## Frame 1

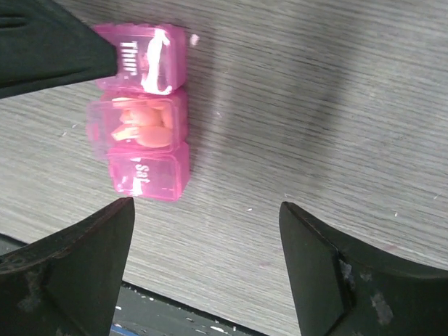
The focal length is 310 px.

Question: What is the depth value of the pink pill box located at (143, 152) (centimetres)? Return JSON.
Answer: {"answer_cm": 15.4}

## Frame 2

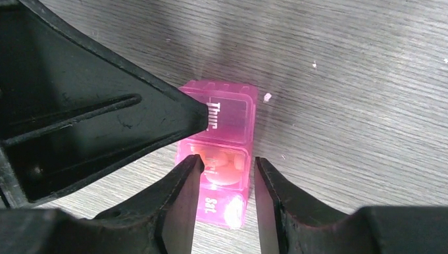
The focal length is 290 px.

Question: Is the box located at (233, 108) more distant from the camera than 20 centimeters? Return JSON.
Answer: {"answer": false}

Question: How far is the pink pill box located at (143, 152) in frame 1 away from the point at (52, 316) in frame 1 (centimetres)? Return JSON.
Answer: {"answer_cm": 9.1}

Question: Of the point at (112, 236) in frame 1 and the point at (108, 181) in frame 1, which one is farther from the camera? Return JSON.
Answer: {"answer": "point at (108, 181) in frame 1"}

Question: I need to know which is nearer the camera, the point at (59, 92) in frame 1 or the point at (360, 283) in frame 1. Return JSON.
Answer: {"answer": "point at (360, 283) in frame 1"}

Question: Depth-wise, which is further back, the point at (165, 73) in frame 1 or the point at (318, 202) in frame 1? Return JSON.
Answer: {"answer": "point at (318, 202) in frame 1"}

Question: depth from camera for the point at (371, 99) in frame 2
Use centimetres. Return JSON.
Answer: {"answer_cm": 13.9}

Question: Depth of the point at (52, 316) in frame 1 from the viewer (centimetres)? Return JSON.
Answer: {"answer_cm": 7.4}

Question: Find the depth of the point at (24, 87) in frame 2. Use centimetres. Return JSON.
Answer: {"answer_cm": 9.5}

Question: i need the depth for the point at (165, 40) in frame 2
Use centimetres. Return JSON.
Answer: {"answer_cm": 15.5}

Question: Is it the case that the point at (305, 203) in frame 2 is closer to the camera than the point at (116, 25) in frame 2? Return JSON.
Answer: {"answer": true}

